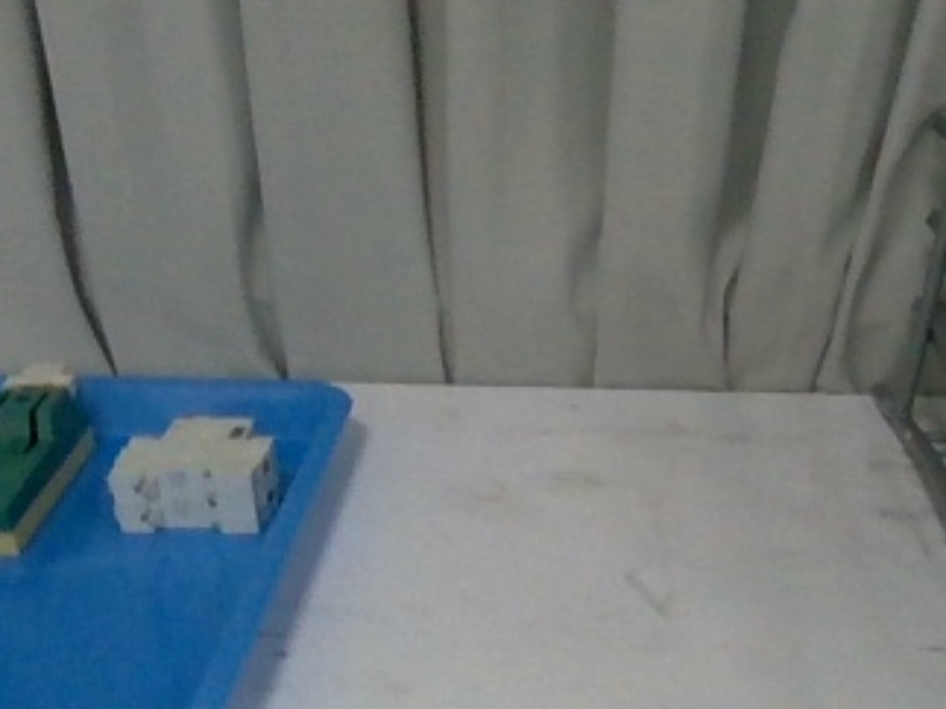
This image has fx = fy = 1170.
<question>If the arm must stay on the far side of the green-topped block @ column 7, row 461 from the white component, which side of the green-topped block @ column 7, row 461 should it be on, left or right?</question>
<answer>Left.</answer>
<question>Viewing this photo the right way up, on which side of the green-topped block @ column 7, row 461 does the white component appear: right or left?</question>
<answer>Right.</answer>
